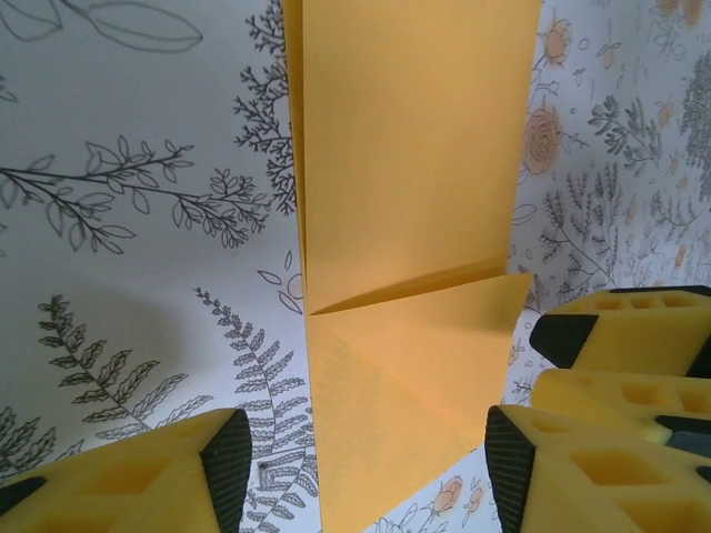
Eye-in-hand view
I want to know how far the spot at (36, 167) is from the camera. Somewhere near 7.8 centimetres.
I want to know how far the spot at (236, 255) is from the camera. Somewhere near 10.6 centimetres.
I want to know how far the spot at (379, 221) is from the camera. Somewhere near 13.3 centimetres.
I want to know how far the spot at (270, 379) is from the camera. Somewhere near 12.1 centimetres.
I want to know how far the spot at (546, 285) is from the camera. Somewhere near 21.1 centimetres.
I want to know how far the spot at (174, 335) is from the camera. Somewhere near 10.1 centimetres.
